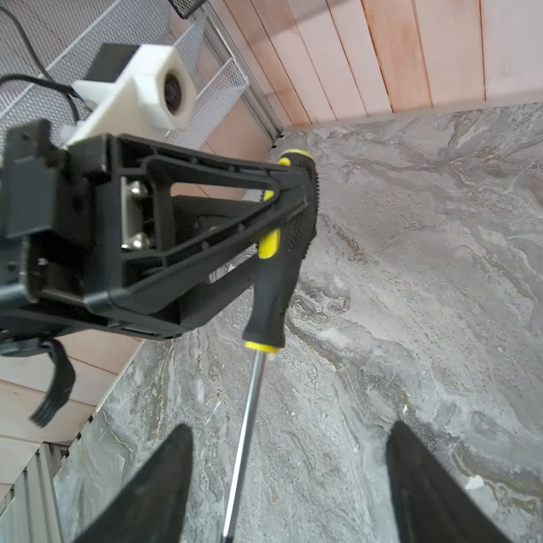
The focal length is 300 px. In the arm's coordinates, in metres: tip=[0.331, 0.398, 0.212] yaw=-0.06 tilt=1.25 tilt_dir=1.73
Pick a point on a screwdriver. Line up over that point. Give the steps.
Screwdriver: at (283, 245)
Going straight down, the gripper lands at: (430, 499)
Gap right in the picture ~ 0.008 m, after correcting for the viewing angle (in raw pixels, the point is left of the landing spot)
Gap up in the picture ~ 0.065 m
Picture right, in the arm's axes = (cos(yaw), sin(yaw)) = (cos(-0.06), sin(-0.06)) = (0.998, -0.060)
Picture up, in the arm's axes = (-sin(yaw), cos(yaw)) = (0.060, 0.998)
Move = gap right * picture right + gap up * picture up = 0.008 * (0.998, -0.060) + 0.065 * (0.060, 0.998) = (0.012, 0.064) m
Goal = tip + move = (0.331, 0.398) + (0.012, 0.064) = (0.343, 0.462) m
Length of the move = sqrt(0.012**2 + 0.064**2) = 0.065 m
Lined up to begin with (within 0.02 m)? 0.065 >= 0.02, so no
